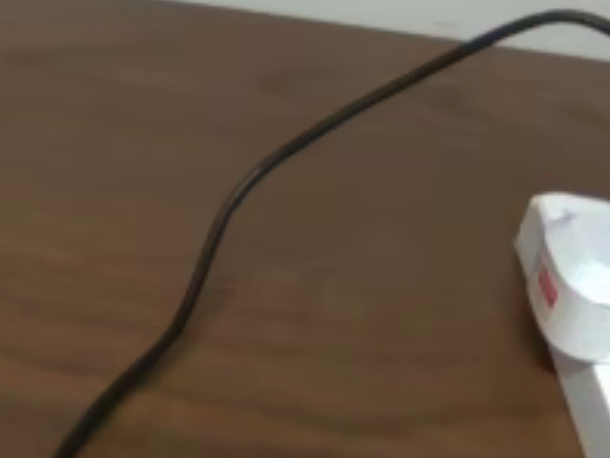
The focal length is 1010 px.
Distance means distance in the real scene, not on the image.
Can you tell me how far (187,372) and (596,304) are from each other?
13.4 cm

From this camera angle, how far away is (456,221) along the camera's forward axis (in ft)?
1.48

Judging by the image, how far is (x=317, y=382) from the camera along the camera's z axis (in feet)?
1.17

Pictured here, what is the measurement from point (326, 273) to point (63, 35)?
22.6 centimetres

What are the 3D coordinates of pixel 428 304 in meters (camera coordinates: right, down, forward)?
(0.045, 0.028, 0.400)

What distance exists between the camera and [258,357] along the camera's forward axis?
0.36 m

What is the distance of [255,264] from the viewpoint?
40.3 centimetres

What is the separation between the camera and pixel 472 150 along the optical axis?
1.653 feet

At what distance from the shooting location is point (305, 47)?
22.42 inches

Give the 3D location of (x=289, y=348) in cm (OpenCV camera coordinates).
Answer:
(-0.7, 4.1, 36.6)

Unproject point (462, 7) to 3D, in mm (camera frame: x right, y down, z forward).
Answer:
(88, -129, 595)

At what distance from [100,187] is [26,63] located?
11.6cm

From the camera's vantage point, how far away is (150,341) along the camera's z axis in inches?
14.00

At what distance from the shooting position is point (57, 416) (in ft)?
1.05

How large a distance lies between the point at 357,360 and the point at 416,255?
73 millimetres

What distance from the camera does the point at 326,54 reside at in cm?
56.6
